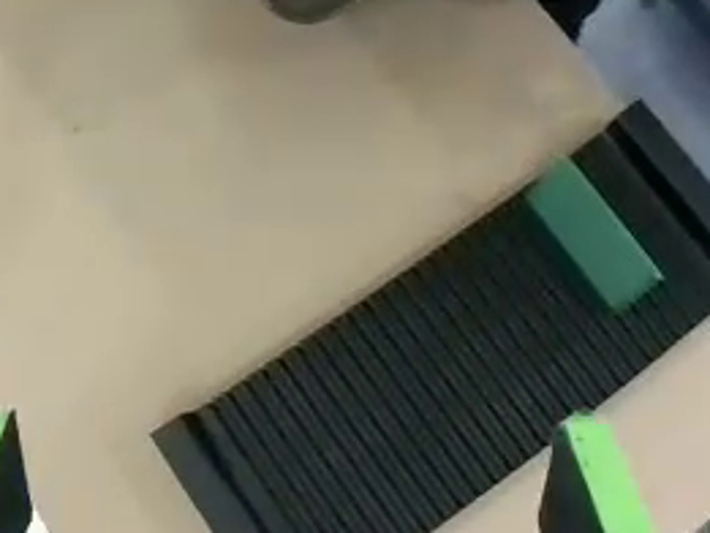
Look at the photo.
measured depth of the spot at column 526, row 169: 813 millimeters
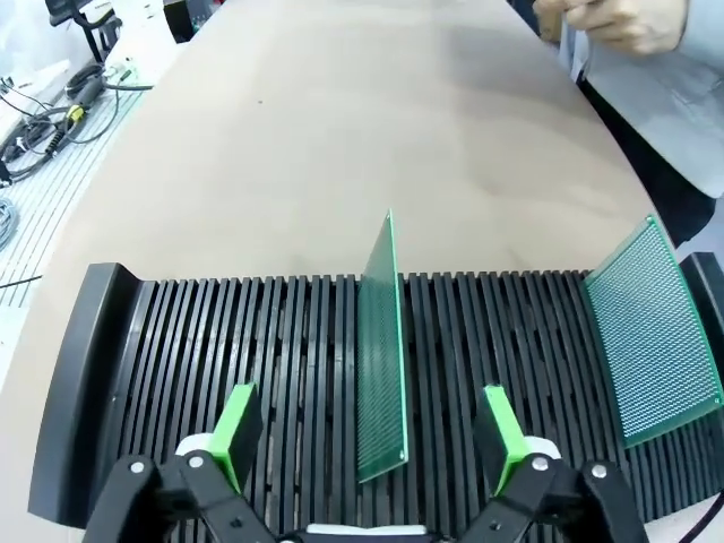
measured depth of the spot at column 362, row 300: 245 millimeters
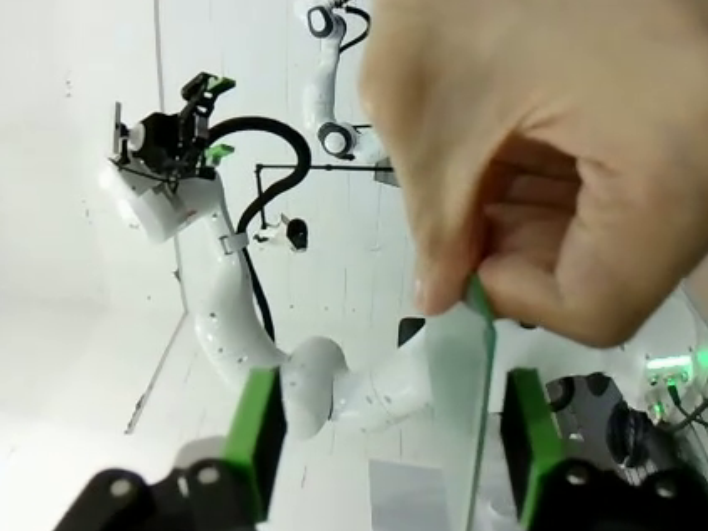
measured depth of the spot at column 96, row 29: 2942 millimeters
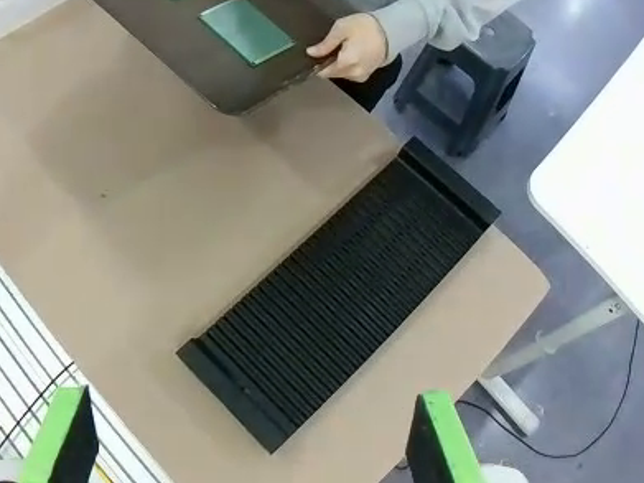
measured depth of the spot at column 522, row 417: 1656 millimeters
